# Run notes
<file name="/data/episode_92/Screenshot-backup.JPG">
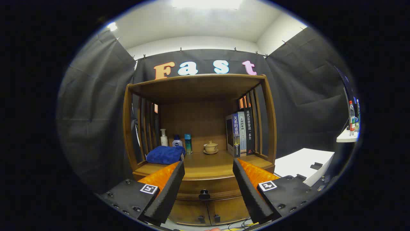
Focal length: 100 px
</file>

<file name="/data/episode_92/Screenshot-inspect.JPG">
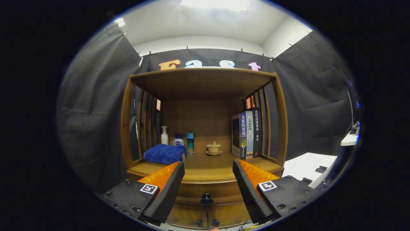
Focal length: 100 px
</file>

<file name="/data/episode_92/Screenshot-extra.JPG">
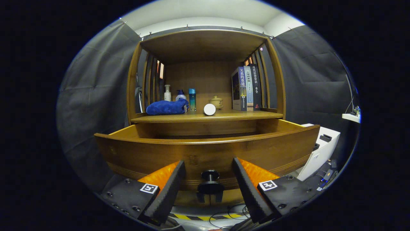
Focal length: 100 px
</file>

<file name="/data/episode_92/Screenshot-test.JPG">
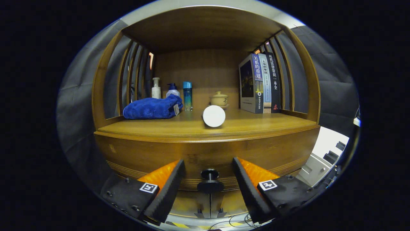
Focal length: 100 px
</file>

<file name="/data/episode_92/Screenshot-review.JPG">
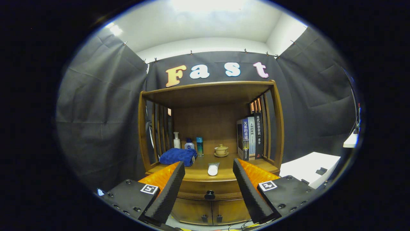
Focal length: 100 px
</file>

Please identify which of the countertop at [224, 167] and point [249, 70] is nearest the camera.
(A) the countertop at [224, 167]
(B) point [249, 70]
(A) the countertop at [224, 167]
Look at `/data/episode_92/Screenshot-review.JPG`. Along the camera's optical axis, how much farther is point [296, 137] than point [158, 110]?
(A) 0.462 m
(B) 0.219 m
(A) 0.462 m
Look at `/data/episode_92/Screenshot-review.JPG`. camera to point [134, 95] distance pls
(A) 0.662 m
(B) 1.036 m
(B) 1.036 m
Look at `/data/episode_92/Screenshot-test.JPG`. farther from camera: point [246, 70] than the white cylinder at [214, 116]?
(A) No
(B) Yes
(B) Yes
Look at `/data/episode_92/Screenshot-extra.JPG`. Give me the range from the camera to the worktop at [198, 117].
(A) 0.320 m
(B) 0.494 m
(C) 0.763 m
(A) 0.320 m
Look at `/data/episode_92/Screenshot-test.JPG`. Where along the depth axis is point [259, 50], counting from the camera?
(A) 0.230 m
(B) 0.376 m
(B) 0.376 m
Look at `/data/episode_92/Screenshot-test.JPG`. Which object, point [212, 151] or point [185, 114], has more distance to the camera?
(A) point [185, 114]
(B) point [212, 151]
(A) point [185, 114]
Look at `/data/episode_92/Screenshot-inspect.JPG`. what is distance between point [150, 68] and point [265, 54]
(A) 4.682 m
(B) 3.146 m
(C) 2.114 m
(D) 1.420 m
(C) 2.114 m
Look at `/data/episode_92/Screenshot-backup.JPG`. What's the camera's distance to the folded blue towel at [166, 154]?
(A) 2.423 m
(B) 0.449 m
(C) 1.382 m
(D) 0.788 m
(B) 0.449 m
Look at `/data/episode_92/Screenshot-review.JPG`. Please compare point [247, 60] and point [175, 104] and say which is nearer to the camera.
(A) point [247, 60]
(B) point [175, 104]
(B) point [175, 104]
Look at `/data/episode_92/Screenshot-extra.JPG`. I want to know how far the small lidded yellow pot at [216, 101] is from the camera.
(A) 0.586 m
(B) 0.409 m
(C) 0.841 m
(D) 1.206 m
(A) 0.586 m
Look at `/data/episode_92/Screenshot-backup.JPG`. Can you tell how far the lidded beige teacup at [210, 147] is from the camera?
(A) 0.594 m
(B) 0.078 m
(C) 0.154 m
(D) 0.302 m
(A) 0.594 m
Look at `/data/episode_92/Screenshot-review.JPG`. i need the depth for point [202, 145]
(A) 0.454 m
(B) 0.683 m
(B) 0.683 m
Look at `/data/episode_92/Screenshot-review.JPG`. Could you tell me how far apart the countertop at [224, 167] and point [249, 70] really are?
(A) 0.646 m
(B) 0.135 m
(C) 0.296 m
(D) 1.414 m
(D) 1.414 m
